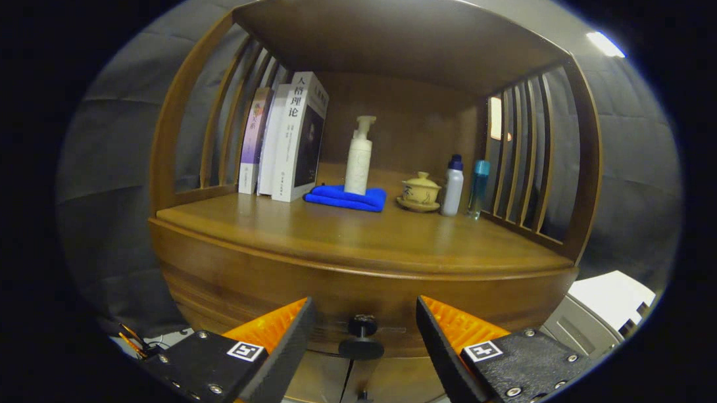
The offset in depth of the spot at pixel (314, 112) relative to the cabinet seen at (360, 280) is 22 cm.
The z-distance from the camera to the counter seen at (346, 231) is 24 cm.
The spot at pixel (487, 207) is at a depth of 44 cm.
The z-distance from the camera to the spot at pixel (268, 135) is 34 cm.
